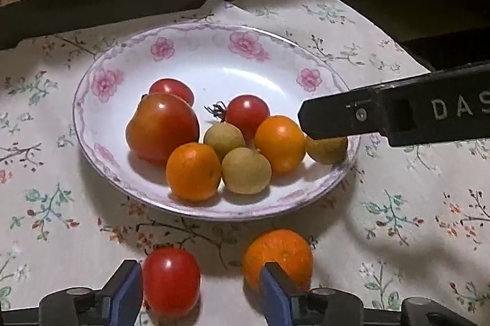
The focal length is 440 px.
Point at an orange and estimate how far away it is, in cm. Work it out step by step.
Location: (281, 246)
Endpoints: (243, 260), (312, 259)
Size in the image = √((312 − 243)² + (260 − 259)²) = 69 px
Physical size ≈ 3.6 cm
Distance from the camera = focal length × physical size ÷ size in the image = 440 × 3.6 ÷ 69 = 23.0 cm
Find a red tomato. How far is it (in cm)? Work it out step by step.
Location: (170, 270)
Endpoints: (171, 246), (171, 317)
Size in the image = 317 − 246 = 71 px
Physical size ≈ 3.5 cm
Distance from the camera = focal length × physical size ÷ size in the image = 440 × 3.5 ÷ 71 = 21.7 cm
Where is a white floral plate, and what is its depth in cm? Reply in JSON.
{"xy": [222, 62], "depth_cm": 33.4}
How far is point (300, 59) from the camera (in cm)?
31.8
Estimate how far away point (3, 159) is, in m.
0.267
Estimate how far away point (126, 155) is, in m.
0.268
